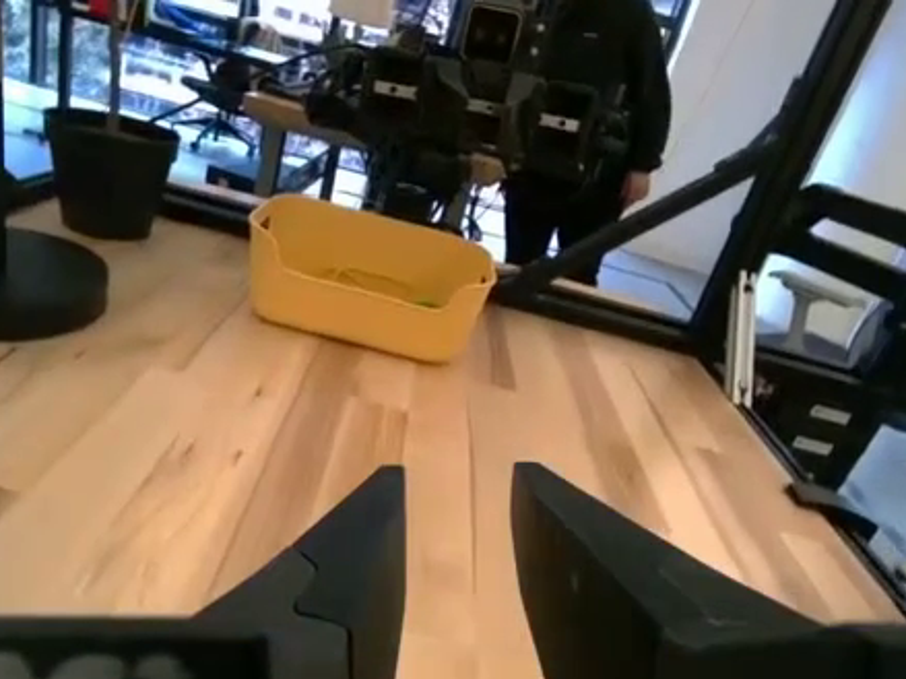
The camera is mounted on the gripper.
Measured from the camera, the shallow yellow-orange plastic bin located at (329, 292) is 21 inches away.
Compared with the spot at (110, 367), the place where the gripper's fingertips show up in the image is lower.
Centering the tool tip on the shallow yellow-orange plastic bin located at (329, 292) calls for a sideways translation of 3 inches left.
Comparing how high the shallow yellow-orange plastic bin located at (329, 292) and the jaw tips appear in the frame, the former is higher.
